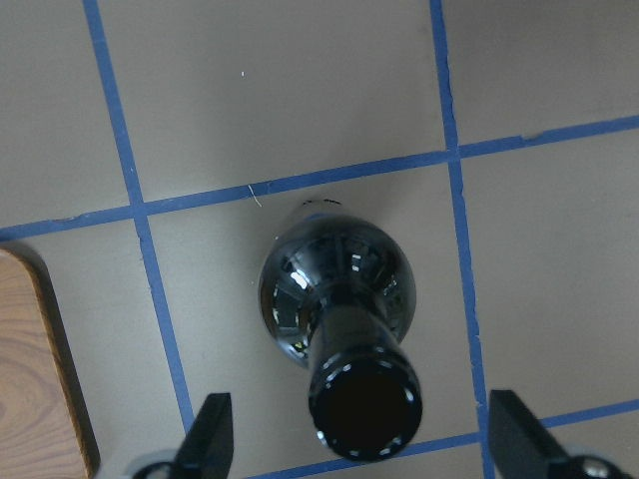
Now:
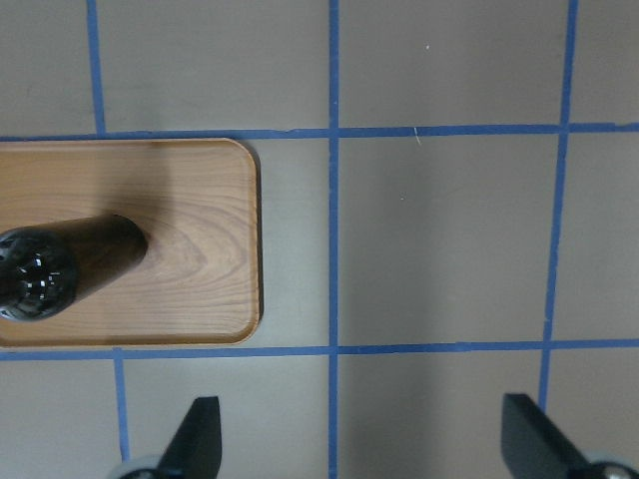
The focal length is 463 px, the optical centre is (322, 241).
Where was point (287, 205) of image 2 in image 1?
[96, 316]
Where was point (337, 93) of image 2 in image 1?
[131, 156]
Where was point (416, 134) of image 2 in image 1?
[253, 193]
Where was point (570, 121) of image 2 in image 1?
[460, 143]
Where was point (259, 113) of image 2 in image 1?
[28, 201]
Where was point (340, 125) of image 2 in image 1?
[146, 198]
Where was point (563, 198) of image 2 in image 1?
[470, 245]
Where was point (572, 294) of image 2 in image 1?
[505, 367]
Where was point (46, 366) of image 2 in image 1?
out of view
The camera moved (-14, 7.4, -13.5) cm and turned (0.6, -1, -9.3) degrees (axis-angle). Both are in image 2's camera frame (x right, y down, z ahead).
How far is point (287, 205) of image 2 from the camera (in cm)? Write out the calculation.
Same point in image 1: (96, 316)
Lens distortion: small
With the camera's turn undone = (96, 316) rotated by (-0.6, 1, 9.3) degrees = (96, 284)
Parallax in x = 96 - 287 = -191 px
Pixels from centre = 96 - 322 = -226 px
Depth = (focal length * move right - pixels from centre * move ahead) / parallax = (463 * (-14) - (-226) * (-13.5)) / (-191) = (-6482 - 3051) / (-191) = -9533 / (-191) = 49.9 cm
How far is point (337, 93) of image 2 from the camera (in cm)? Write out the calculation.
Same point in image 1: (131, 156)
Lens distortion: small
With the camera's turn undone = (131, 156) rotated by (-0.6, 1, 9.3) degrees = (156, 133)
Parallax in x = 156 - 337 = -181 px
Pixels from centre = 156 - 322 = -166 px
Depth = (focal length * move right - pixels from centre * move ahead) / parallax = (463 * (-14) - (-166) * (-13.5)) / (-181) = (-6482 - 2241) / (-181) = -8723 / (-181) = 48.2 cm
